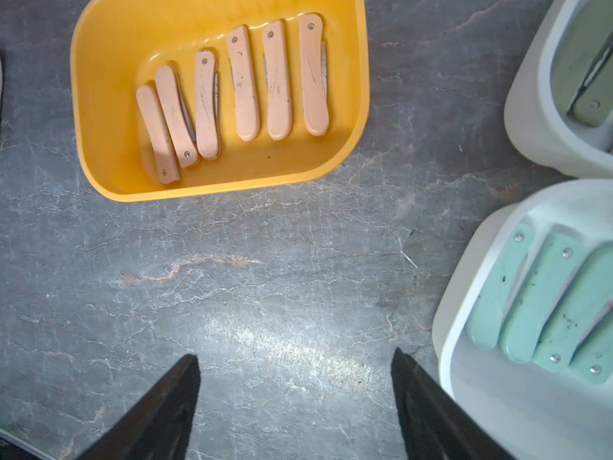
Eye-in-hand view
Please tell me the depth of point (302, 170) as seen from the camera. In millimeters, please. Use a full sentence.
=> The range from the camera to point (302, 170) is 241 mm.
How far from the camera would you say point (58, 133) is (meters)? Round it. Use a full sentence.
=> The depth of point (58, 133) is 0.29 m.
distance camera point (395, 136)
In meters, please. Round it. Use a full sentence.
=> The depth of point (395, 136) is 0.23 m.
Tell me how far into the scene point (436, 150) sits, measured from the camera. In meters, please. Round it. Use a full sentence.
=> The depth of point (436, 150) is 0.22 m.
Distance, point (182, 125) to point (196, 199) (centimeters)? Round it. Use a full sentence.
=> Point (182, 125) and point (196, 199) are 7 cm apart.
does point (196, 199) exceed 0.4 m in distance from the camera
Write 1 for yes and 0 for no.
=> 0
